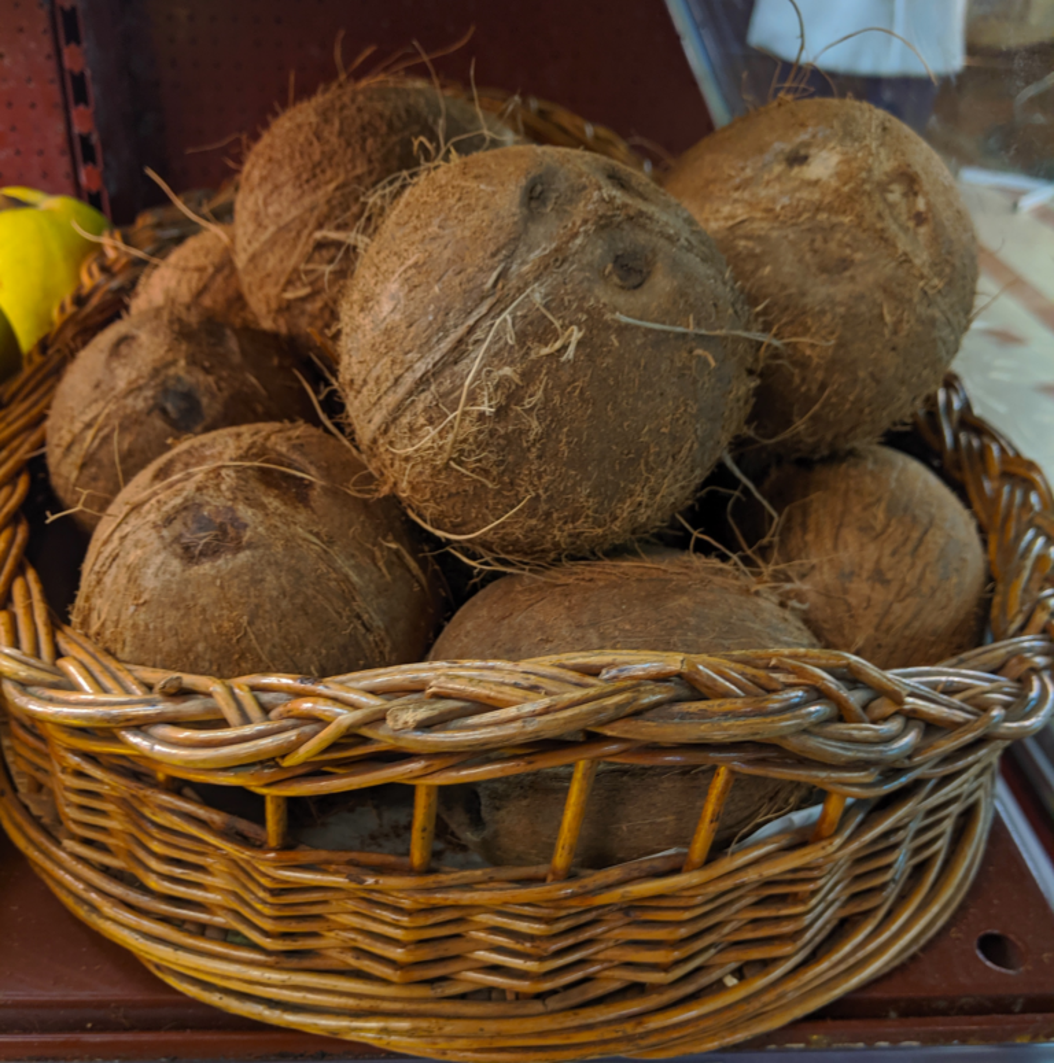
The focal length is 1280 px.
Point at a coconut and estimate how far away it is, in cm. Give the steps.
Location: (542, 351)
Edge pixels: (398, 203), (686, 499)
Size in pixels = √((686 - 398)² + (499 - 203)²) = 413 px
Actual size ≈ 12.1 cm
Distance from the camera = focal length × actual size / size in pixels = 1280 × 12.1 / 413 = 37.5 cm
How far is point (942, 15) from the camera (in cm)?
54.1
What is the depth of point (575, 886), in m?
0.35
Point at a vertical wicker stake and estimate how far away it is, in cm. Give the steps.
Location: (572, 819)
Edge pixels: (556, 881), (588, 760)
Size in pixels = √((588 - 556)² + (881 - 760)²) = 125 px
Actual size ≈ 3.3 cm
Distance from the camera = focal length × actual size / size in pixels = 1280 × 3.3 / 125 = 33.8 cm
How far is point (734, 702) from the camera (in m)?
0.33
